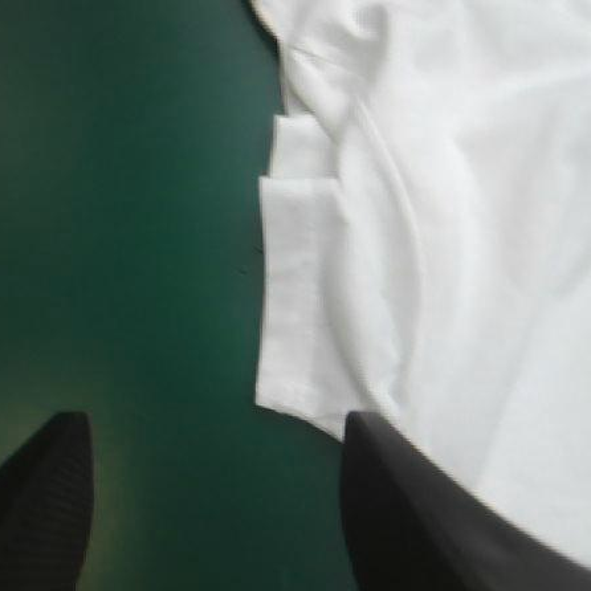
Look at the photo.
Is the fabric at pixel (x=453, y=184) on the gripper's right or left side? Right, no doubt.
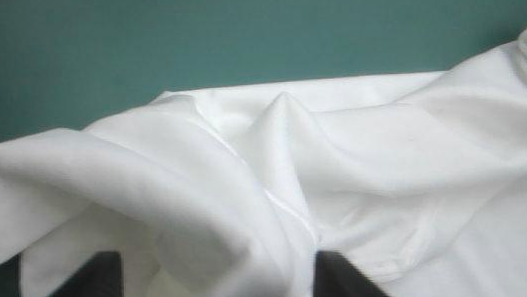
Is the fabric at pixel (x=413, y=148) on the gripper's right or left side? Right, no doubt.
